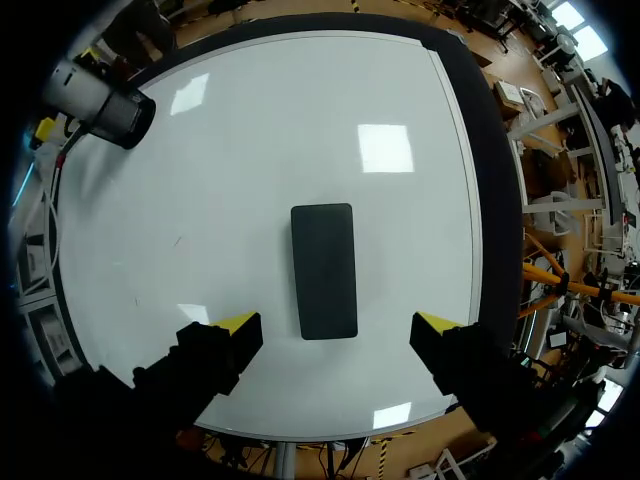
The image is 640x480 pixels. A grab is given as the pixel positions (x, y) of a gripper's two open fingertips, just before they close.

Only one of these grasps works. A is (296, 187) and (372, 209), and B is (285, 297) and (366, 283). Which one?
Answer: B

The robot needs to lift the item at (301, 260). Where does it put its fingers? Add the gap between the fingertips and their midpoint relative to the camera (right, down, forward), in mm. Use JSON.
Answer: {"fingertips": [[286, 271], [362, 266]], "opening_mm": 69, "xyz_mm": [-7, 26, 187]}

